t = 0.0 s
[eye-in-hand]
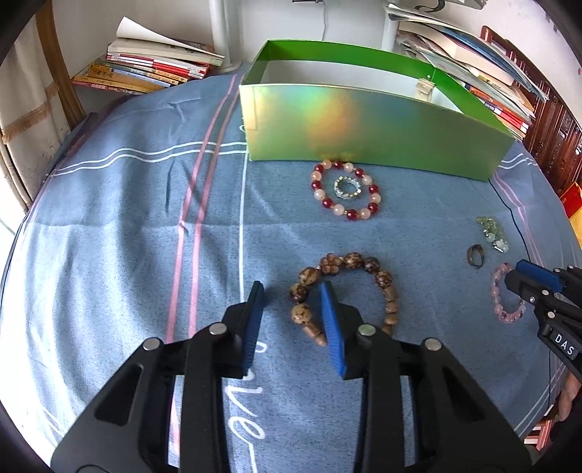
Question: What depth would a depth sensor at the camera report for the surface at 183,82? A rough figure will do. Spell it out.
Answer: thirty centimetres

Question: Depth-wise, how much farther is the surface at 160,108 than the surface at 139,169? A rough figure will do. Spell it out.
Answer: eight centimetres

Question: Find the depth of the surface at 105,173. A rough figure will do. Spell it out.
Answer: nineteen centimetres

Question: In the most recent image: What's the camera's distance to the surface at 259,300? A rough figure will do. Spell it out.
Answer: eleven centimetres

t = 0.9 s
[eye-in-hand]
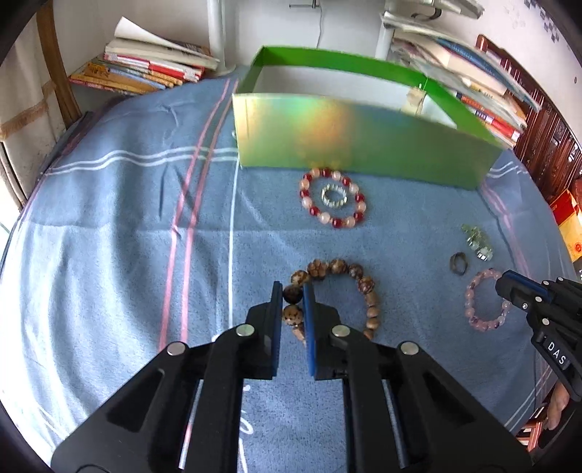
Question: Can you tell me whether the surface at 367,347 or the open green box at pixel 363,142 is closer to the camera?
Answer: the surface at 367,347

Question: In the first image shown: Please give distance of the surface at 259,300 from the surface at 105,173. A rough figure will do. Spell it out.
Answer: twenty-four centimetres

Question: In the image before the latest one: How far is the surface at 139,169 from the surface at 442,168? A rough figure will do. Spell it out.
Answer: thirty-one centimetres

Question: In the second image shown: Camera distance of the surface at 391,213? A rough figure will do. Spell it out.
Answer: eighteen centimetres

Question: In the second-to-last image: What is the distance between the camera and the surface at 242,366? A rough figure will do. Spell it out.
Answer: six centimetres

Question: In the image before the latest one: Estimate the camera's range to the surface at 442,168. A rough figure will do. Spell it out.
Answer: eighteen centimetres

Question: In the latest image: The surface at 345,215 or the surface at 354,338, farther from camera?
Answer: the surface at 345,215

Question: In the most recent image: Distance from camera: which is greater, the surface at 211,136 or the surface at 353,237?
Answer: the surface at 211,136

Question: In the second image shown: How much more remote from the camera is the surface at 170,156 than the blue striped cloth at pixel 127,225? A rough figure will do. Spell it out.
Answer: five centimetres

